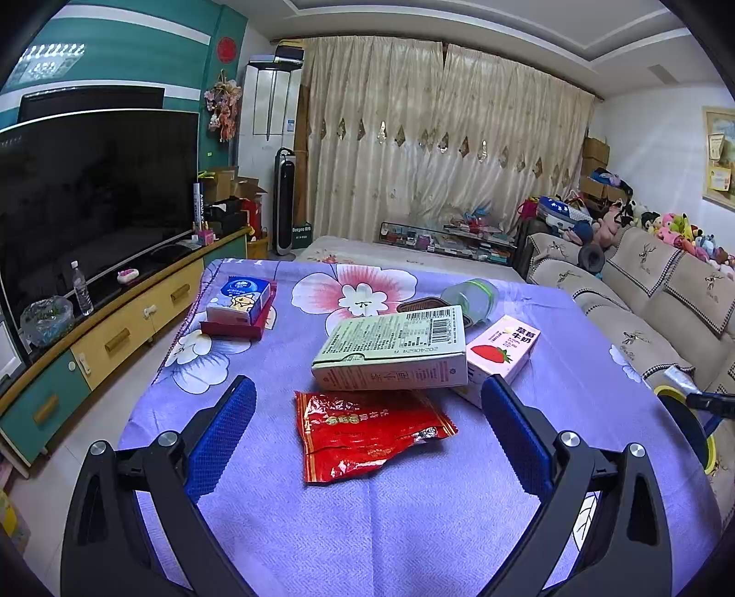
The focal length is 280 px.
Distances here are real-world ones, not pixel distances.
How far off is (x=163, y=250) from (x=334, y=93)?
6.907ft

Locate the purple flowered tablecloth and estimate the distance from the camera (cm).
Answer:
[413,527], 12.9 cm

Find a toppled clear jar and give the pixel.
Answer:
(473, 296)

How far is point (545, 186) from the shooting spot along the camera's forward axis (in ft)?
7.44

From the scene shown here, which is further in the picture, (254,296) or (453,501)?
(254,296)

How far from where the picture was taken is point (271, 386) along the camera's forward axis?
0.725 ft

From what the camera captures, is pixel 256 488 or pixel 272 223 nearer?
pixel 256 488

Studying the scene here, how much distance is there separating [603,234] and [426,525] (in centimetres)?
256.3

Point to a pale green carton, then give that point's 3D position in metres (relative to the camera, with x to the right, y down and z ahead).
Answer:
(394, 348), at (0.022, 0.033, 0.204)

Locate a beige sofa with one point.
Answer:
[652, 285]

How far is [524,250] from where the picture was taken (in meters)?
2.13

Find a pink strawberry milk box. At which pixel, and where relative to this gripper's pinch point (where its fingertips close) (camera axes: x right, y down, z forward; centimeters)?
(503, 351), offset (12.6, 0.9, 10.3)

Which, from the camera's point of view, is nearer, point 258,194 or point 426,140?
point 258,194

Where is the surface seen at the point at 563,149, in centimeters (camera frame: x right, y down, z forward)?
(202.0, -156.3, 201.8)

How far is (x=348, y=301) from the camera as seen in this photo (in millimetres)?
354

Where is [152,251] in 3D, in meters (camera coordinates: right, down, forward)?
(-1.256, -0.305, 1.310)

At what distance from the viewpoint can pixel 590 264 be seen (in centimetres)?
165.3

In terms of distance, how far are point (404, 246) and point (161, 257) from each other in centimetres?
190.5

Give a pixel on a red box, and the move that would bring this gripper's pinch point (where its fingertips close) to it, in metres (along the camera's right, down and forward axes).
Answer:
(234, 330), offset (-0.133, -0.007, 0.136)

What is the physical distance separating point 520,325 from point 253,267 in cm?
34.4

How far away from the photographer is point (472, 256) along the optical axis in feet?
7.70

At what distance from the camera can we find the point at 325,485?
0.496 feet

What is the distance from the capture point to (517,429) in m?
0.07
